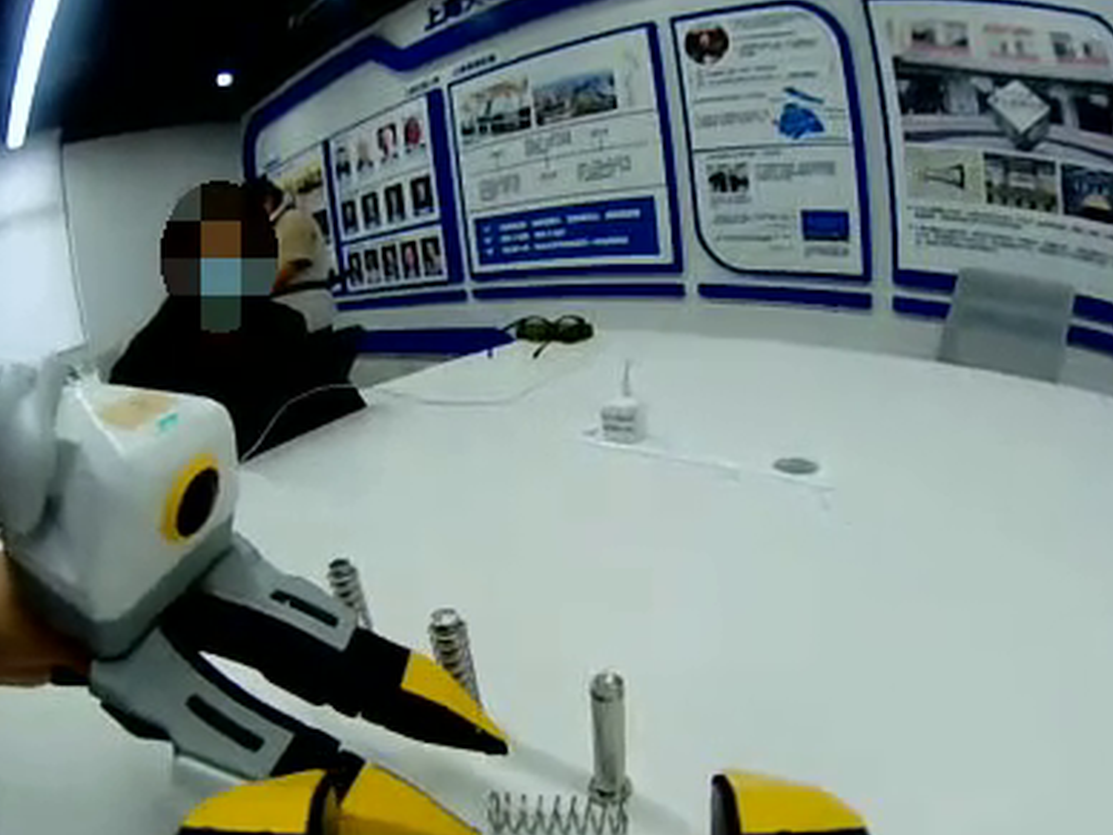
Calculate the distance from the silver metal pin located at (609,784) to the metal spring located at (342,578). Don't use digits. Sixteen centimetres.
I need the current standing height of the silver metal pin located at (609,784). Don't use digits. Six centimetres.
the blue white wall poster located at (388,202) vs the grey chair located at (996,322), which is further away The blue white wall poster.
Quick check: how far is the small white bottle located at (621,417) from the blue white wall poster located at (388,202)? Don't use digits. Three hundred seventeen centimetres.
